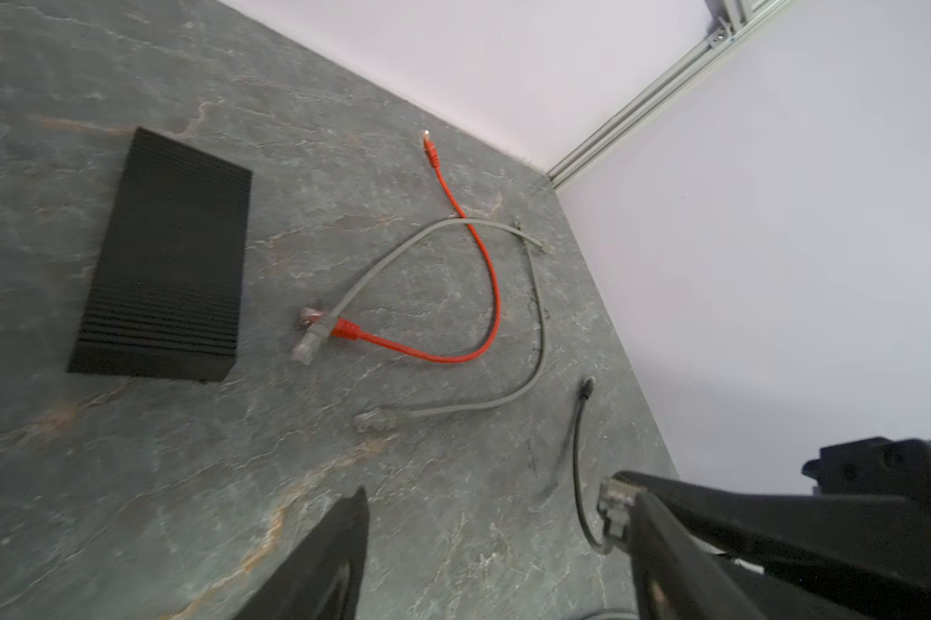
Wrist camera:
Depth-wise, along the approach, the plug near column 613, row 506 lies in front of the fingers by 21 mm.
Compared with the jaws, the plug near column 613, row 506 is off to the right.
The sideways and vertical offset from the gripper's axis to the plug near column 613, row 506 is 39 mm to the right and 23 mm down.
